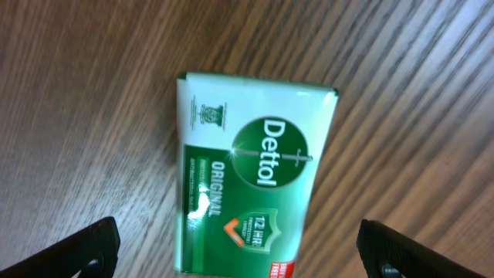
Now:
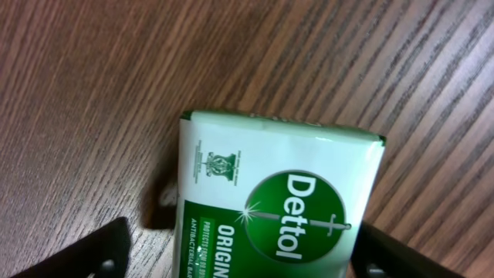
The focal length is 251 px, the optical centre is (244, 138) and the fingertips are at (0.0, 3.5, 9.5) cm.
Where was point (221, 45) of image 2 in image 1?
[207, 16]
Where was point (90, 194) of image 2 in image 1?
[99, 150]
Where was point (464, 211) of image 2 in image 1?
[404, 149]
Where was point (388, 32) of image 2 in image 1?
[346, 2]
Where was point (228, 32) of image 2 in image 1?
[213, 4]
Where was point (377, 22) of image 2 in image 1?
out of view
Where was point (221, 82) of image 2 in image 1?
[208, 48]
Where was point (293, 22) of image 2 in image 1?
out of view
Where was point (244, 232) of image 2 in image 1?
[231, 167]
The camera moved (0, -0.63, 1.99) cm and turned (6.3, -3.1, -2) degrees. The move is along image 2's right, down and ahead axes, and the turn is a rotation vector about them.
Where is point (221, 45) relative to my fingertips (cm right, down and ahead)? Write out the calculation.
Same point in image 1: (207, 16)
Lens distortion: small
Without the rotation = (207, 16) rotated by (-6.3, 3.1, 2) degrees = (226, 48)
Disparity in x = 226 - 221 = 5 px, too small to triangulate
Estimated depth: about 8.8 cm
Right of the camera = (x - centre x) * depth / focal length = (221 - 244) * 8.8 / 251 = -0.8 cm
Down from the camera = (y - centre y) * depth / focal length = (45 - 138) * 8.8 / 251 = -3.3 cm
Offset = (right, down, depth) - fingertips = (-0.8, -3.3, 8.8) - (0.0, 3.5, 9.5) = (-0.8, -6.8, -0.7) cm
Between the fingers? no
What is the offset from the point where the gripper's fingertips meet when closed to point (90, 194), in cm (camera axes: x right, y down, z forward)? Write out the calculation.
Same point in image 1: (99, 150)
Lens distortion: small
Without the rotation = (99, 150) rotated by (-6.3, 3.1, 2) degrees = (114, 172)
Disparity in x = 114 - 90 = 24 px
Pixels from centre = 114 - 244 = -130 px
Depth = (focal length * move right - pixels from centre * move ahead) / disparity = (251 * 0 - (-130) * 1.99) / 24 = (0 - (-258.7)) / 24 = 258.7 / 24 = 10.8 cm
Right of the camera = (x - centre x) * depth / focal length = (90 - 244) * 10.8 / 251 = -6.6 cm
Down from the camera = (y - centre y) * depth / focal length = (194 - 138) * 10.8 / 251 = 2.4 cm
Offset = (right, down, depth) - fingertips = (-6.6, 2.4, 10.8) - (0.0, 3.5, 9.5) = (-6.6, -1.1, 1.3) cm
Between the fingers? no
